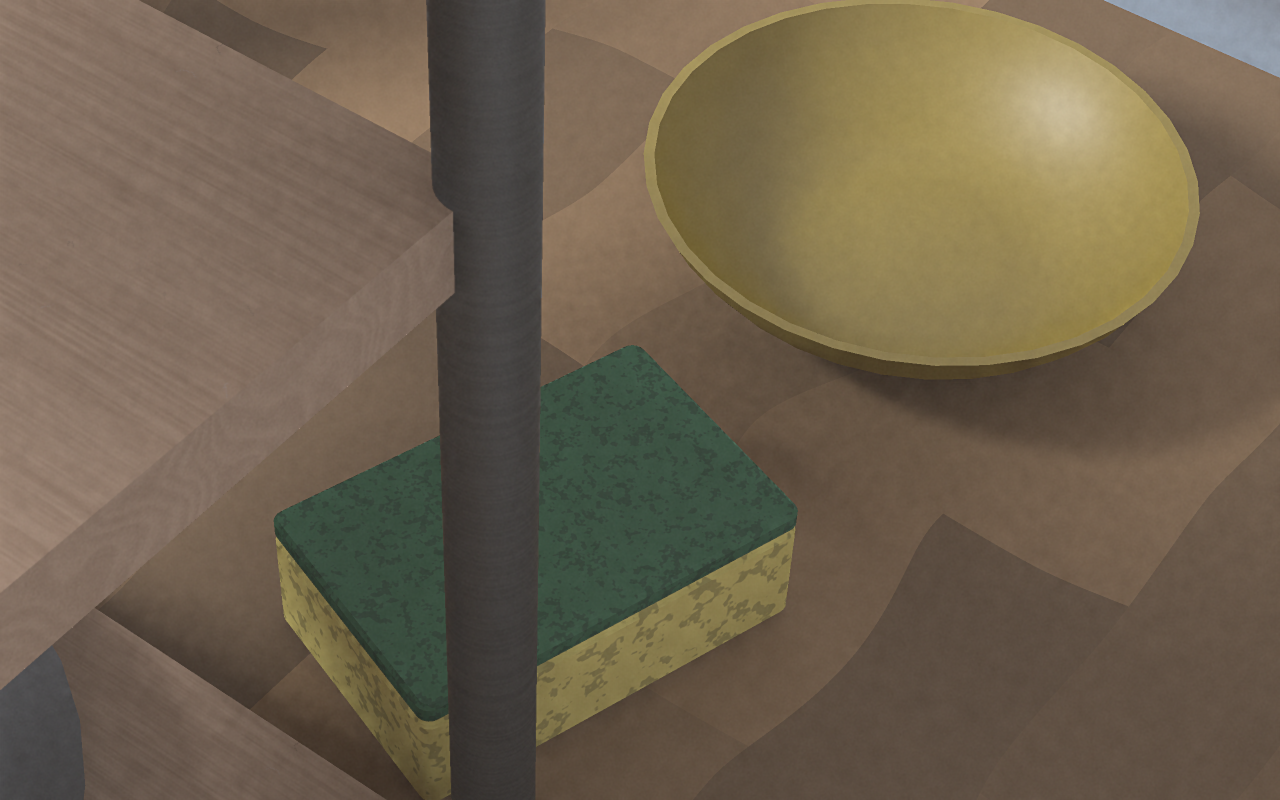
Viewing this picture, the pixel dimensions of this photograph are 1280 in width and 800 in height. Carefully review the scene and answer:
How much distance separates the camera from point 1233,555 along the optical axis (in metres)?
0.629

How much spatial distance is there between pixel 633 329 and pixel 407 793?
166mm

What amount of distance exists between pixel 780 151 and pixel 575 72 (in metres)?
0.077

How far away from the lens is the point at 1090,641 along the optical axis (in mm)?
607

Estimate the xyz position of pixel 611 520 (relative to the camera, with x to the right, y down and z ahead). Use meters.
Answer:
(-0.007, 0.029, 0.578)

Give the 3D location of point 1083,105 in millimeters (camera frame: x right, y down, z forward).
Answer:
(131, -87, 714)

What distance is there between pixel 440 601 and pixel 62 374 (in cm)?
21.4

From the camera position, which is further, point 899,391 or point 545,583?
point 899,391

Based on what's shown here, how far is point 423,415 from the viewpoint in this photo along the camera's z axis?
65.2cm

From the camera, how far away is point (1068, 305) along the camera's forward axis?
67.9 cm

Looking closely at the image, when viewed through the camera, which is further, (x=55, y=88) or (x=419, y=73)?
(x=419, y=73)

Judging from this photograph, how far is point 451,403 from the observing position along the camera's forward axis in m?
0.416

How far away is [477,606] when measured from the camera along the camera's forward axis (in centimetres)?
45.2

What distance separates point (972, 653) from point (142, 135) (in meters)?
0.288

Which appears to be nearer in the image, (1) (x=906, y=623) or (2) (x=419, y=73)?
(1) (x=906, y=623)

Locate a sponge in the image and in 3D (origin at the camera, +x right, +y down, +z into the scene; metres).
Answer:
(612, 561), at (-0.006, 0.038, 0.569)

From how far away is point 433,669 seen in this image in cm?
54.5

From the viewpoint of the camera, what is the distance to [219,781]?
1.795ft
